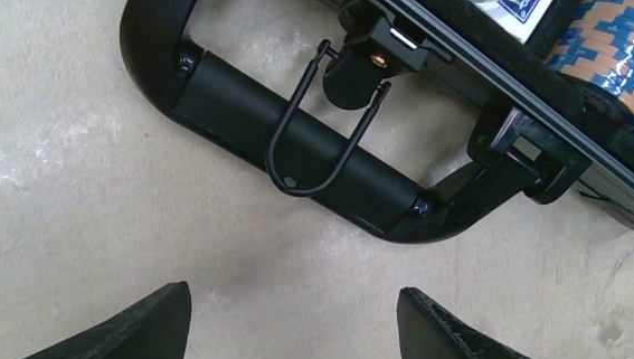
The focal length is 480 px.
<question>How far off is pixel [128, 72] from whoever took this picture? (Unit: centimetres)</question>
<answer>15.7</answer>
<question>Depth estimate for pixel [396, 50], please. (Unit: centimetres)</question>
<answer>13.7</answer>
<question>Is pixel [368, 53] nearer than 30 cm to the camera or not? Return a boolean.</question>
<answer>true</answer>
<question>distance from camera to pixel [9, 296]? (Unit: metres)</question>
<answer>0.173</answer>
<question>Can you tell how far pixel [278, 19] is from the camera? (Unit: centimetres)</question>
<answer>17.7</answer>
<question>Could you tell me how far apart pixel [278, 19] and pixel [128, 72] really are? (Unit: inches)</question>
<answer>2.2</answer>
